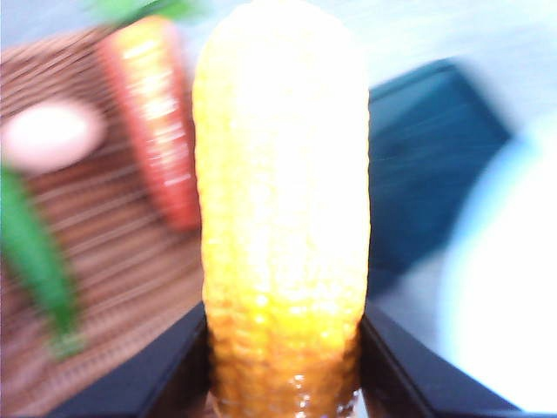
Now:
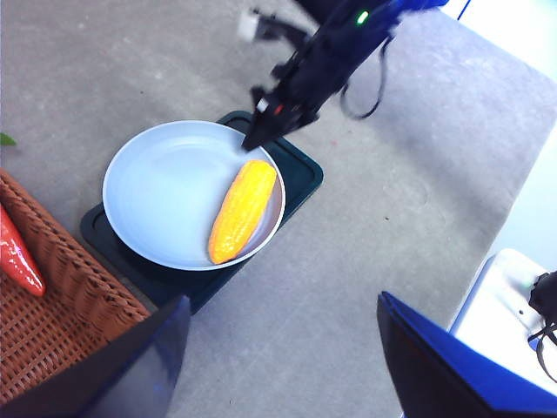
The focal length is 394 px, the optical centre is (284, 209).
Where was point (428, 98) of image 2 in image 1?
out of view
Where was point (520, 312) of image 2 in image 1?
out of view
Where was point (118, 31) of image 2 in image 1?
out of view
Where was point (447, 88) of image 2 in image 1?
out of view
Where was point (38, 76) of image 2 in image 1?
out of view
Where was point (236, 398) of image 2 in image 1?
out of view
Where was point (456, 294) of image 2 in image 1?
out of view
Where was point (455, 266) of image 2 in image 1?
out of view
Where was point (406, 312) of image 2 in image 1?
on the gripper
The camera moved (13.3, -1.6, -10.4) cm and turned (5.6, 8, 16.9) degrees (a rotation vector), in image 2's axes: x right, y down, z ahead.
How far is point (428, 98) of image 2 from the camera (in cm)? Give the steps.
Match in image 1: out of view, so can't triangulate
Estimated depth ≈ 67.6 cm
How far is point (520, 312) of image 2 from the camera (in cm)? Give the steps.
Match in image 1: out of view, so can't triangulate
Estimated depth ≈ 48.9 cm
